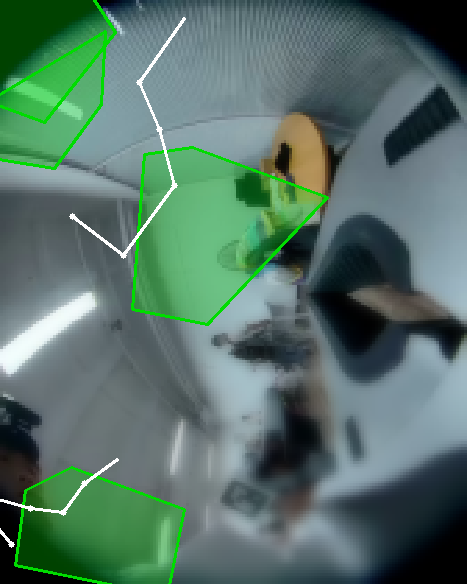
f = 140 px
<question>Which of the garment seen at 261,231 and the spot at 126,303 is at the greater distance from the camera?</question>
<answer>the spot at 126,303</answer>
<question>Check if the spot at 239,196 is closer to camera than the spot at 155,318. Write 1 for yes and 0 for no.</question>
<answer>1</answer>
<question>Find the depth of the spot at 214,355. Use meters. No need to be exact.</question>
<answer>approximately 3.0m</answer>
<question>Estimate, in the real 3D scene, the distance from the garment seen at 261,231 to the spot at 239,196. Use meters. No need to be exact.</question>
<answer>approximately 2.0m</answer>
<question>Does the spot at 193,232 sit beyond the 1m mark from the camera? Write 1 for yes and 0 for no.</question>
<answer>1</answer>
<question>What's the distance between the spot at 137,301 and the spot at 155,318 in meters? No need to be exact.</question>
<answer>approximately 0.6m</answer>
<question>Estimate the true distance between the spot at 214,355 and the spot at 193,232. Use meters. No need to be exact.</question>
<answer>approximately 2.6m</answer>
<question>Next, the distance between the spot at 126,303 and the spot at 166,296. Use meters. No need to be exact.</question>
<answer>approximately 0.8m</answer>
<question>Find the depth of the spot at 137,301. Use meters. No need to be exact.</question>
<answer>approximately 2.3m</answer>
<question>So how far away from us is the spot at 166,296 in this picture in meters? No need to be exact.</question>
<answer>approximately 2.5m</answer>
